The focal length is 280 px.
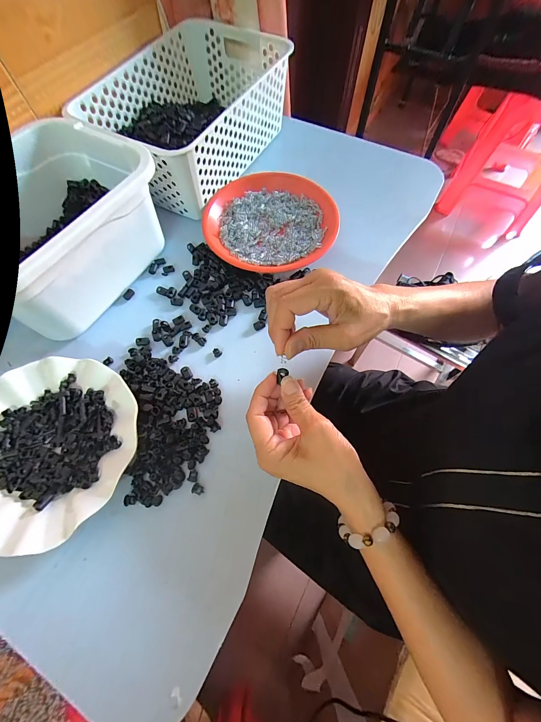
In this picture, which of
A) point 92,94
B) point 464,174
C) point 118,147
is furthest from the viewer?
point 464,174

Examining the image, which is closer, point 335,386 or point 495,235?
point 335,386

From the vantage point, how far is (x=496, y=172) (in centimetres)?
138.4

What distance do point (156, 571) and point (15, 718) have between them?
189 millimetres

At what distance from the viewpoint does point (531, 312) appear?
29.3cm

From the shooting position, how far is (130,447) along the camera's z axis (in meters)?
0.286

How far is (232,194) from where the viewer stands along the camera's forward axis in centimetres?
44.6

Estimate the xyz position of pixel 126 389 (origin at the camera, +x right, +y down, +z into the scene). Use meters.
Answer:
(-0.157, 0.031, 0.309)

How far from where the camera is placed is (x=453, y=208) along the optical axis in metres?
1.275

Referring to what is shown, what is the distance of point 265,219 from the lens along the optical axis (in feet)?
1.429

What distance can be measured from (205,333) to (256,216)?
0.688 feet

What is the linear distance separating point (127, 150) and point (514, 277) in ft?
1.493

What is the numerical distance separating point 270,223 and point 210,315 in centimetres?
17.8

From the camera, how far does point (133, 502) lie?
277 mm

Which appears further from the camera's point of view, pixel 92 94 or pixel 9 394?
pixel 92 94

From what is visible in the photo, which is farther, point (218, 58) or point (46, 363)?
point (218, 58)

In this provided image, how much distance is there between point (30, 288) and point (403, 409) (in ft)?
1.588

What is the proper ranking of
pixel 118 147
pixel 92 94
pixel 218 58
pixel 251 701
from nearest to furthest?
pixel 118 147 < pixel 92 94 < pixel 218 58 < pixel 251 701

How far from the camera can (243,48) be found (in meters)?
0.470

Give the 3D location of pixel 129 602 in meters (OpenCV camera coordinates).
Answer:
(-0.120, 0.205, 0.242)

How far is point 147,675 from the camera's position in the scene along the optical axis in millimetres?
223

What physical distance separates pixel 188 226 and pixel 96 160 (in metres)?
0.134

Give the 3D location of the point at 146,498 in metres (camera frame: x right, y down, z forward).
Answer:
(-0.121, 0.134, 0.278)
